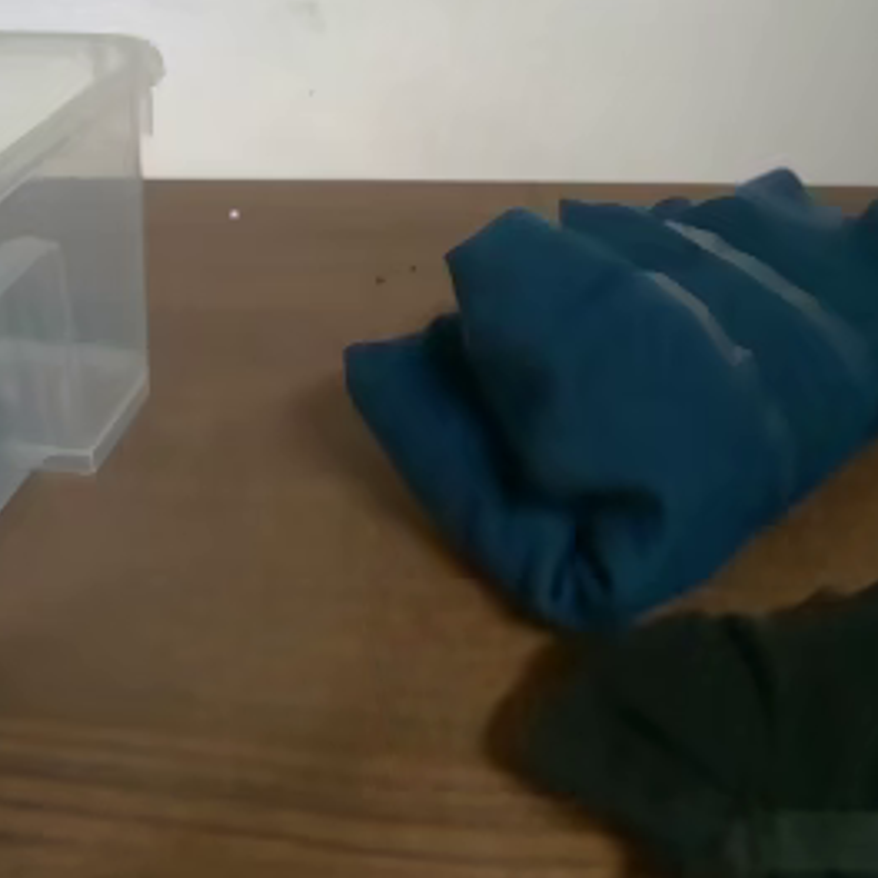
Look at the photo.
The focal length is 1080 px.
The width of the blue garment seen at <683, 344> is 0.111 m.
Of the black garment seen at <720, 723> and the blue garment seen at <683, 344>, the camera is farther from the blue garment.
